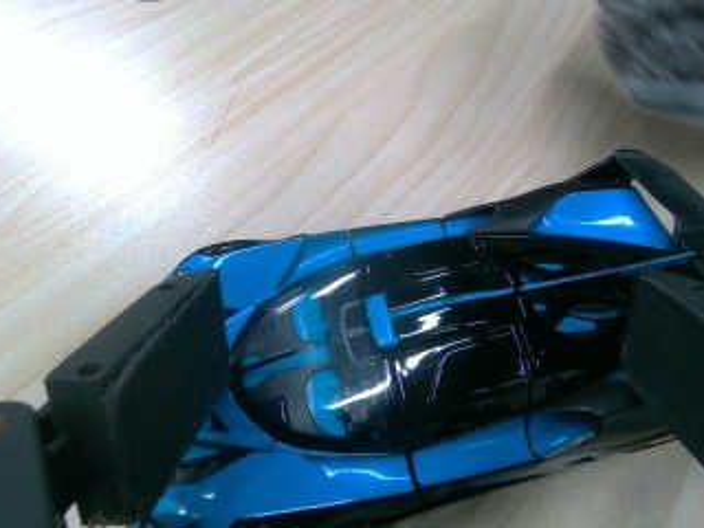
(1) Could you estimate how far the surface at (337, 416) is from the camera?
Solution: 3.6 in
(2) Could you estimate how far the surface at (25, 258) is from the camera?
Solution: 5.7 in
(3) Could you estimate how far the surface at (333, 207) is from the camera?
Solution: 6.1 in
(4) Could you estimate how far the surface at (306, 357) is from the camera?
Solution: 3.9 in
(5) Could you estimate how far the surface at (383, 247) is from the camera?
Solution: 4.5 in
